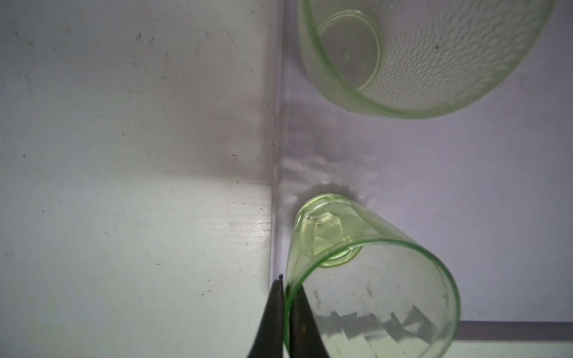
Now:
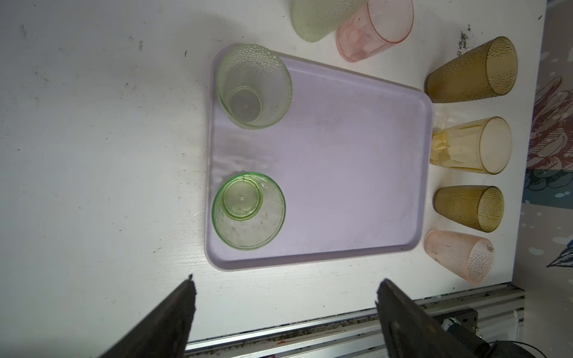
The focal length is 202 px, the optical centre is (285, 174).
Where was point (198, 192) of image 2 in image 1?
[258, 217]
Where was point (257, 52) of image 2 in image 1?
out of view
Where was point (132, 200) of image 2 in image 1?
[167, 226]
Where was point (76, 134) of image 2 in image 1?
[84, 129]
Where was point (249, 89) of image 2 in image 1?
[356, 17]
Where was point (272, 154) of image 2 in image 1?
[391, 152]
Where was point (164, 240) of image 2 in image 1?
[214, 280]
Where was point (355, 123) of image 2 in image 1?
out of view
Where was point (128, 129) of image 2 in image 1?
[151, 117]
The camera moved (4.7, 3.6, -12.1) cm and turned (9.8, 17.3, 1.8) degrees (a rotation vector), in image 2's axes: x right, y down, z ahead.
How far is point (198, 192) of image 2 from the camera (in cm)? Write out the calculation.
Match in image 1: (258, 217)
Lens distortion: small
With the camera's turn undone = (258, 217) rotated by (-9.8, -17.3, -1.8) degrees = (190, 263)
Shift in y = 263 − 192 = 71 px
Pixels from centre = 263 − 174 = 89 px
Depth = (focal length × move down − pixels from centre × move ahead) ÷ shift = (202 × 3.6 − 89 × (-12.1)) ÷ 71 = (727.2 − (-1076.9)) ÷ 71 = 1804.1 ÷ 71 = 25.4 cm
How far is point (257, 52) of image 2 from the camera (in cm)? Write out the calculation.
Match in image 1: out of view, so can't triangulate
Estimated depth ≈ 19.9 cm
